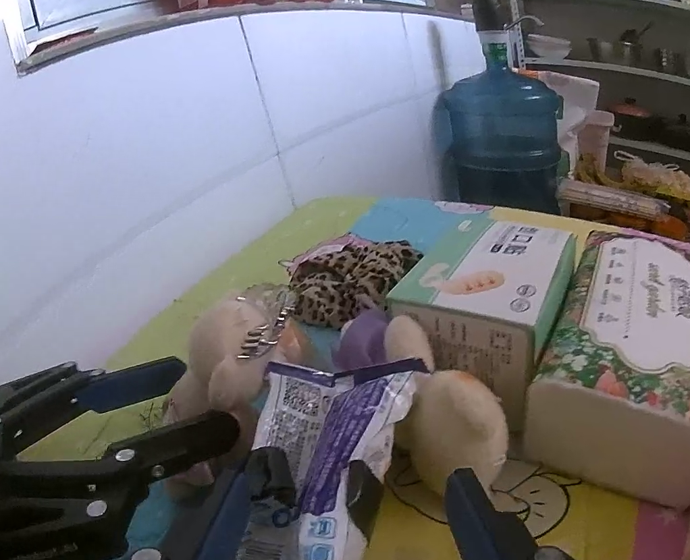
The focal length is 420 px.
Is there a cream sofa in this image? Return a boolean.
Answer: False
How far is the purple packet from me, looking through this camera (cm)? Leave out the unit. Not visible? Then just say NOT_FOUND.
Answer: 10.3
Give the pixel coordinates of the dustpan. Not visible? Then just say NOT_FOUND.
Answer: NOT_FOUND
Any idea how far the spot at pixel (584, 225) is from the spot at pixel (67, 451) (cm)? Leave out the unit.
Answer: 47.4
